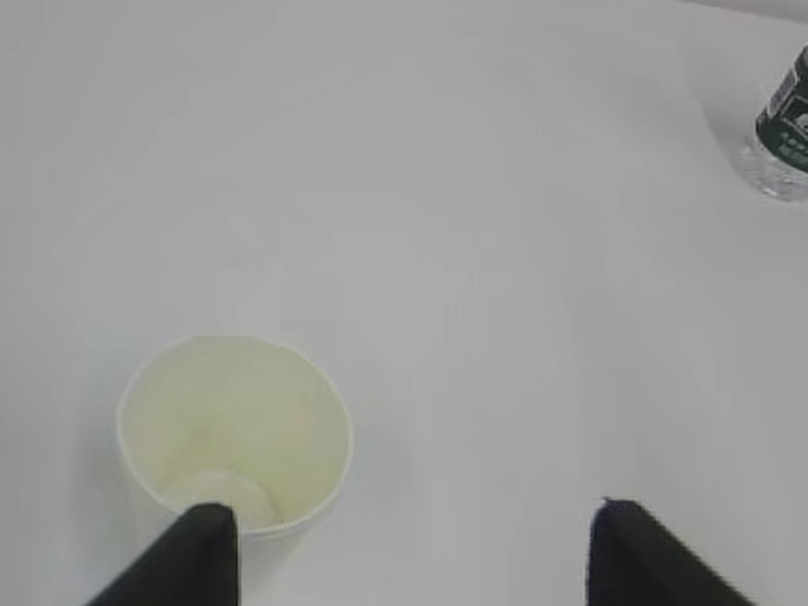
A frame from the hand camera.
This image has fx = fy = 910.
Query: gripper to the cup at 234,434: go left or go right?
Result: Left
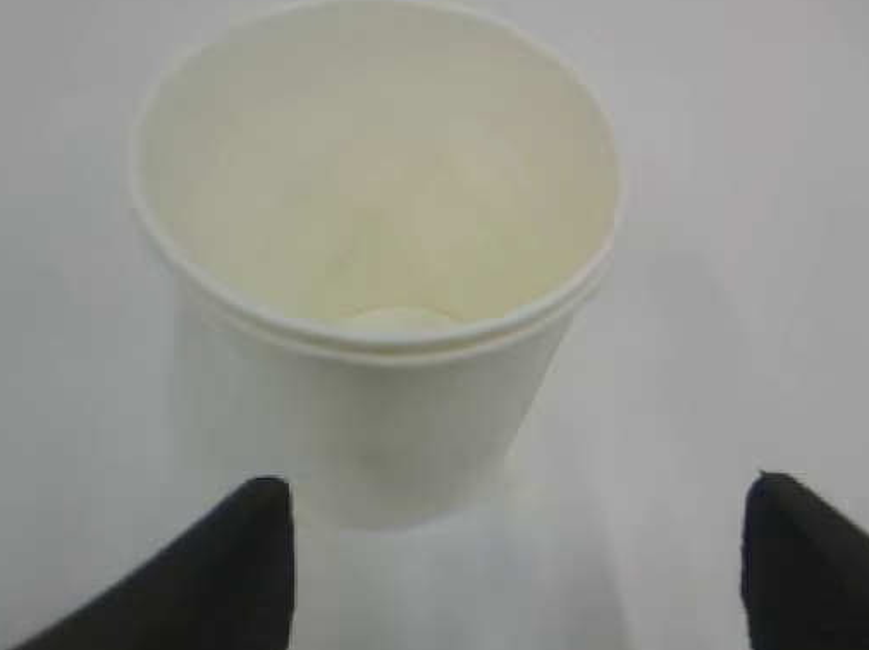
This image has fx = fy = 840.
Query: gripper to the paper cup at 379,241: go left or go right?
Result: Left
